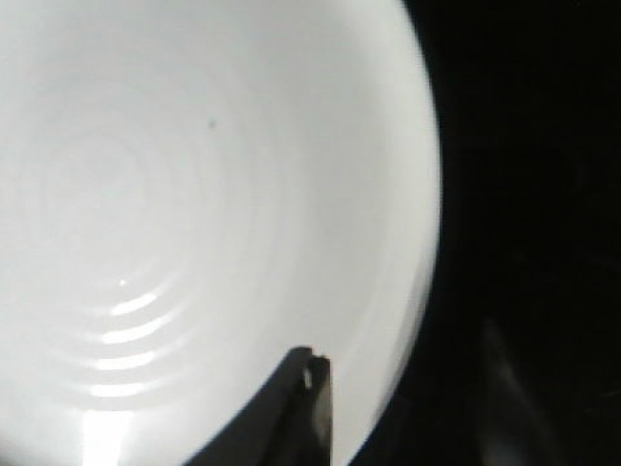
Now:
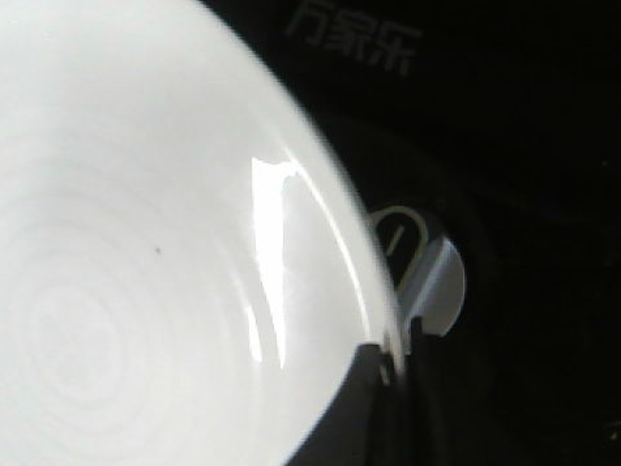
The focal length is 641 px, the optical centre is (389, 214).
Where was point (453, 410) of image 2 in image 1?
on the gripper
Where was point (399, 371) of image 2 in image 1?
on the gripper
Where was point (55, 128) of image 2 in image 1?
out of view
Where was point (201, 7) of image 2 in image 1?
out of view
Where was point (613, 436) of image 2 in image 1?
out of view
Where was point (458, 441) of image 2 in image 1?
on the gripper
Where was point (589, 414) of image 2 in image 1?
out of view
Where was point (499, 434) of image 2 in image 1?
on the gripper
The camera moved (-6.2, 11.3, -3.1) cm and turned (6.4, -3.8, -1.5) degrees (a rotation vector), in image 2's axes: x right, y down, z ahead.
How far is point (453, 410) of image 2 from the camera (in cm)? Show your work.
Match in image 1: it moves with the camera, so can't triangulate
Estimated depth ≈ 8.7 cm
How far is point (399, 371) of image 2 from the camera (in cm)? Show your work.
Match in image 1: it moves with the camera, so can't triangulate
Estimated depth ≈ 10.0 cm
